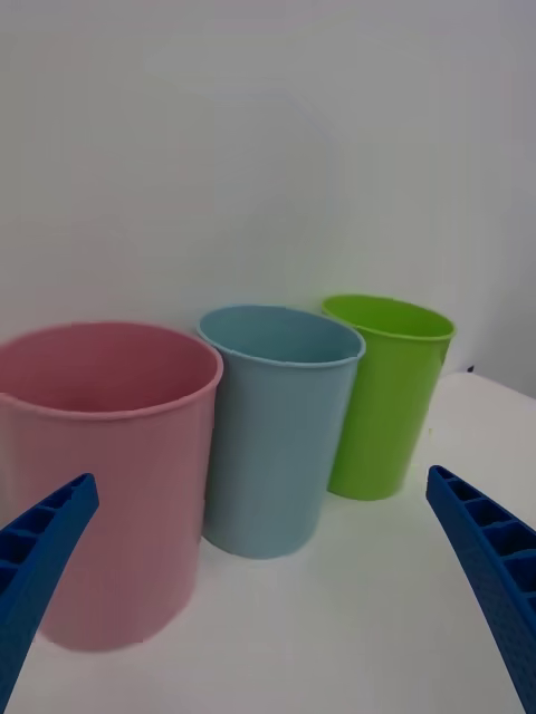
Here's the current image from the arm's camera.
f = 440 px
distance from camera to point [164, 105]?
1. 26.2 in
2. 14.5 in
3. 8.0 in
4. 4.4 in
2
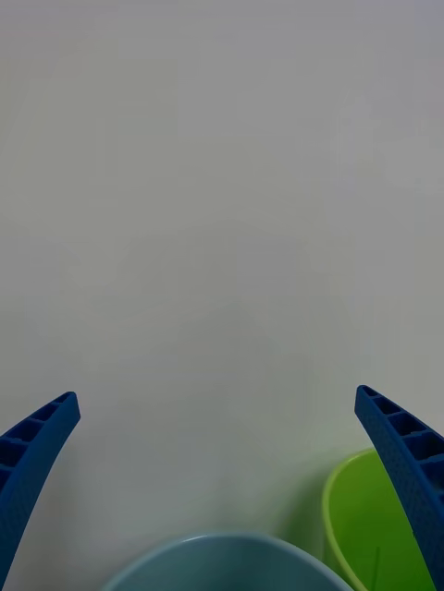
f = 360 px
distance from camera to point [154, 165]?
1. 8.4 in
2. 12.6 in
1
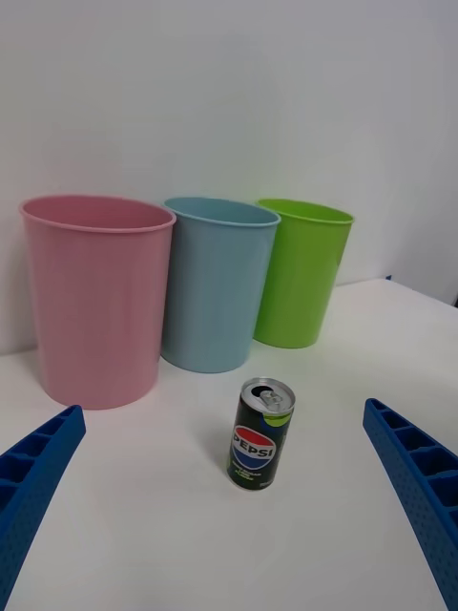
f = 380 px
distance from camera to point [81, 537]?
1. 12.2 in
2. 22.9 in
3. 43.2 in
1
